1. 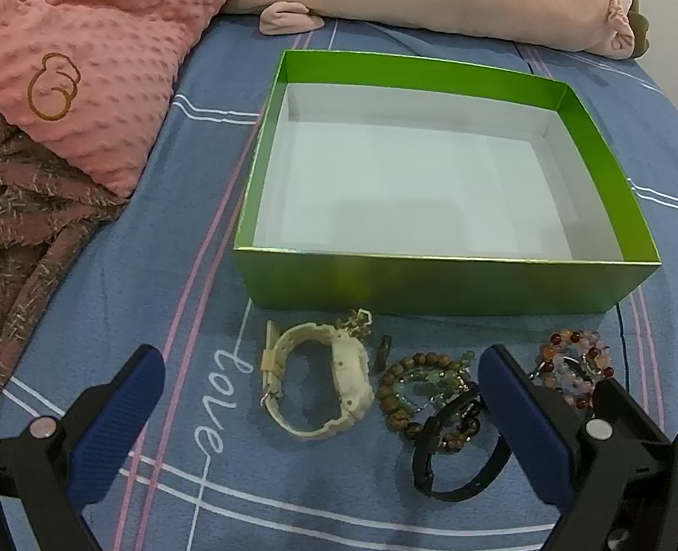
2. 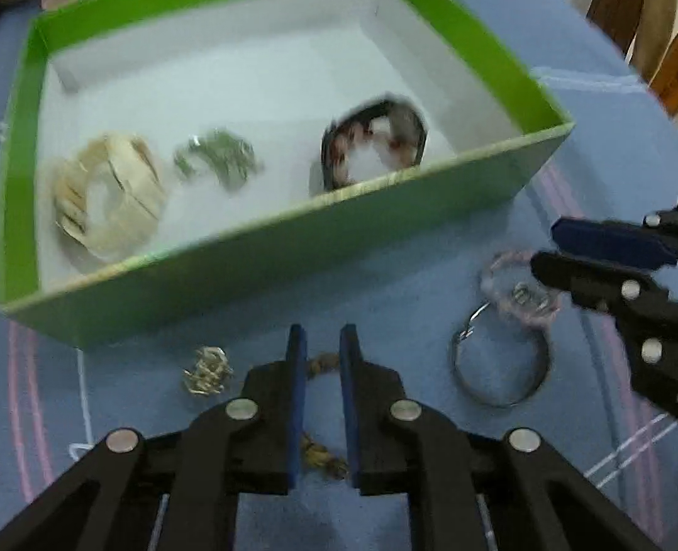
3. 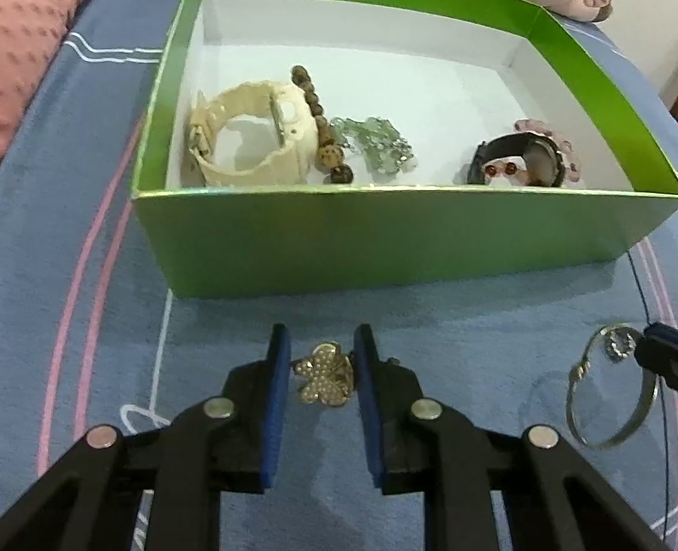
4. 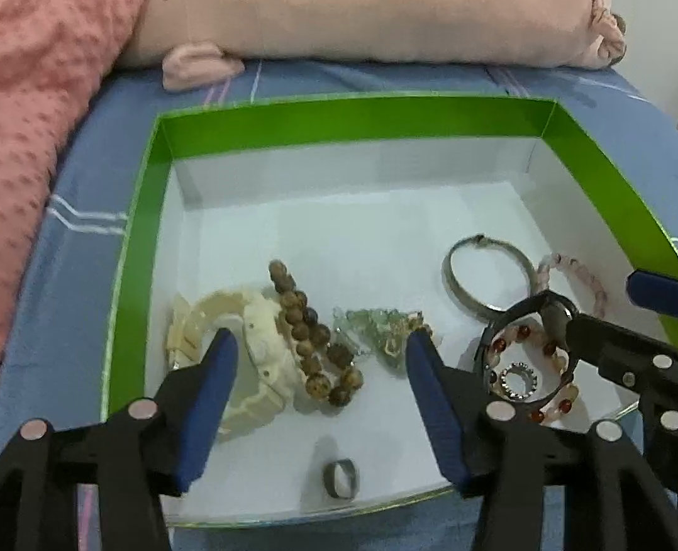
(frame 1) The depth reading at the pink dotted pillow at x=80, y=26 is 23.7 centimetres.
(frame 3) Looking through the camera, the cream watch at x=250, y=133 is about 19.9 centimetres away.
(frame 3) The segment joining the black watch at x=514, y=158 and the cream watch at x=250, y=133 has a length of 16.7 centimetres.
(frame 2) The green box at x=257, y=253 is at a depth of 14.4 centimetres.
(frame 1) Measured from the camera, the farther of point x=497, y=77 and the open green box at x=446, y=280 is point x=497, y=77.
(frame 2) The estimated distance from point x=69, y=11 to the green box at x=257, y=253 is 21.4 centimetres.
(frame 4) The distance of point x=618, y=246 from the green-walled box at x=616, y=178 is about 4.3 centimetres.
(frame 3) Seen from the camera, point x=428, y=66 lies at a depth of 26.4 centimetres.
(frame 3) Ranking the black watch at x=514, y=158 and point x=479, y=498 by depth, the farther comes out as the black watch at x=514, y=158.
